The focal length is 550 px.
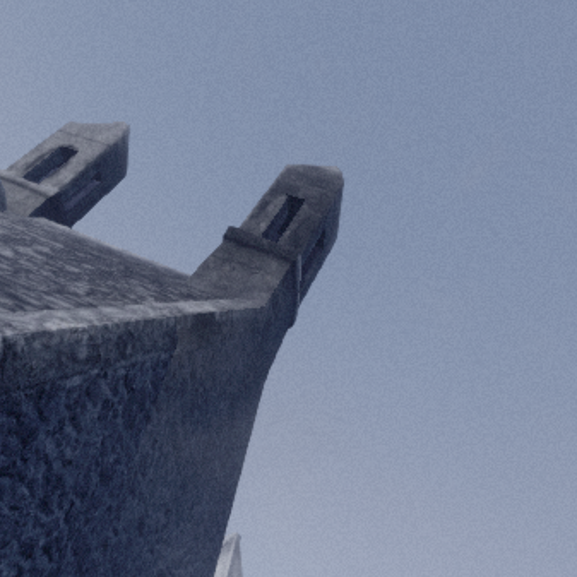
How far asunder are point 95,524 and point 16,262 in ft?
9.19

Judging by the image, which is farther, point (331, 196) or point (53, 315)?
point (331, 196)

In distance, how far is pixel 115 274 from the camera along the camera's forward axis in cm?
724

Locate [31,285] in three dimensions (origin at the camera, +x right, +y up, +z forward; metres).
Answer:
(-2.53, 0.04, 5.13)

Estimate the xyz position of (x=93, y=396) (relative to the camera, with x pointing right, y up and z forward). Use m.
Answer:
(-1.46, -0.78, 4.04)

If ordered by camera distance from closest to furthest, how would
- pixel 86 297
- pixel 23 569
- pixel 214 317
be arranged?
pixel 23 569
pixel 86 297
pixel 214 317

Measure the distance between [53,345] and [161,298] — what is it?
341 centimetres

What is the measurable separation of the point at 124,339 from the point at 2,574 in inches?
68.1

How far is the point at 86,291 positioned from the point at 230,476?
193 inches

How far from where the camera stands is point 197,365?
20.1ft

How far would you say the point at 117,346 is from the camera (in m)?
4.15

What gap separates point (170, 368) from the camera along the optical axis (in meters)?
5.35

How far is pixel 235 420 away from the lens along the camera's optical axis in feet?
28.7

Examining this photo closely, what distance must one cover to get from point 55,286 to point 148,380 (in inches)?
58.1

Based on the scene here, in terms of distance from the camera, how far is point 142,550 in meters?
6.89

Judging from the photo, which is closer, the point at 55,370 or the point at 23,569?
the point at 55,370

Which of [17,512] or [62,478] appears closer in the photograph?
[17,512]

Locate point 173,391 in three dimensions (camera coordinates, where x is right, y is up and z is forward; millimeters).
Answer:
(-1212, -1019, 5699)

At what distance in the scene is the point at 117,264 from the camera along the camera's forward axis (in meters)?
8.11

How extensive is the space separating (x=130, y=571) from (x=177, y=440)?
5.44ft

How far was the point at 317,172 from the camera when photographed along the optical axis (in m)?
10.8

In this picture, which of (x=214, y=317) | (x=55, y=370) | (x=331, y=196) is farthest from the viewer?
(x=331, y=196)

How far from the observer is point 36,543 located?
412 centimetres
